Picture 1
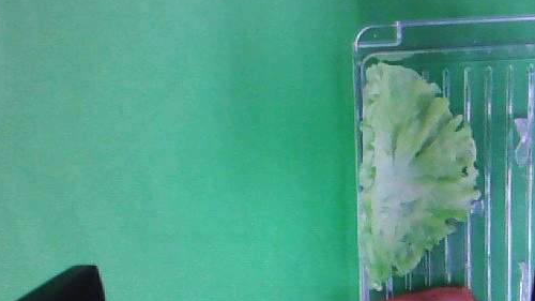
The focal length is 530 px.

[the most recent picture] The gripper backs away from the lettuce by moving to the left.
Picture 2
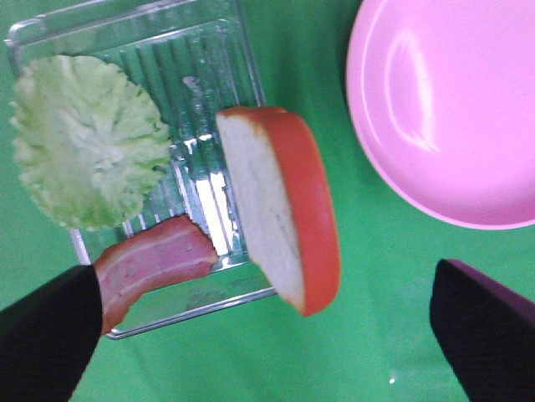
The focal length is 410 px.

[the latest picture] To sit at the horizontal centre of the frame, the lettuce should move right.
